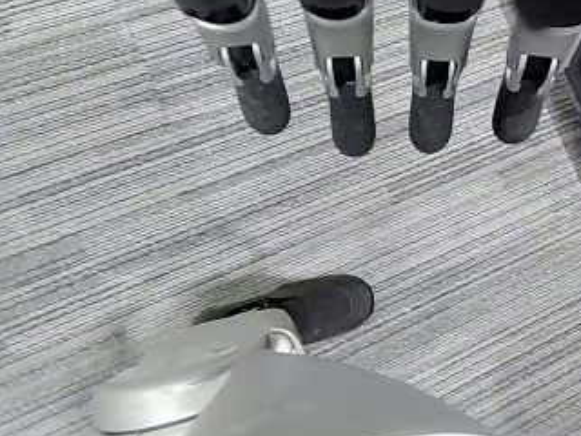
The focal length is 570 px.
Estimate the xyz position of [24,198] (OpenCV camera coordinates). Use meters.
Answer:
(-0.235, -0.018, 0.565)

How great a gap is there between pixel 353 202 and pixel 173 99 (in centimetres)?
20.0

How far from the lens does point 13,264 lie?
0.558m

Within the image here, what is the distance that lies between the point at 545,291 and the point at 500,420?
0.445 ft

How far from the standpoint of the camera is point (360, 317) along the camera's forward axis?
545 mm

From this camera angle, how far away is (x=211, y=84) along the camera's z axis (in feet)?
1.900

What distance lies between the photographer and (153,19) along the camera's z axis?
585 millimetres

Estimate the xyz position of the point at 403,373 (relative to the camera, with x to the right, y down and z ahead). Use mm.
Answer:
(110, 151, 543)

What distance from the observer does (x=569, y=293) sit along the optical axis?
1.788 feet

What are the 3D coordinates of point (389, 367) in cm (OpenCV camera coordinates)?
(9.6, 14.5, 54.3)

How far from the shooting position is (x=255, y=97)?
0.154m

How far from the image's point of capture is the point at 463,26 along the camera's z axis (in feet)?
0.436

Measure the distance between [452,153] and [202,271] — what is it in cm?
27.5

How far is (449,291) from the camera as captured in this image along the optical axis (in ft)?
1.807

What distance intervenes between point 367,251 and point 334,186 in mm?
73

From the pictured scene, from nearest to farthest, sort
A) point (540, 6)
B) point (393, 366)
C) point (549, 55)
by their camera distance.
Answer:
point (540, 6)
point (549, 55)
point (393, 366)

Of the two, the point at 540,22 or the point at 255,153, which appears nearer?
the point at 540,22

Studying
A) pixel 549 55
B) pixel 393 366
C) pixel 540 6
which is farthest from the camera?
pixel 393 366

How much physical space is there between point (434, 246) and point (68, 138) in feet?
1.186

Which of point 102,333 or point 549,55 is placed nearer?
point 549,55

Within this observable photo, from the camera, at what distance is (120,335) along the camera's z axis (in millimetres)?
552

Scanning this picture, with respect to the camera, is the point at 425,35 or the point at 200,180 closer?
the point at 425,35

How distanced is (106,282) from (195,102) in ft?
0.615
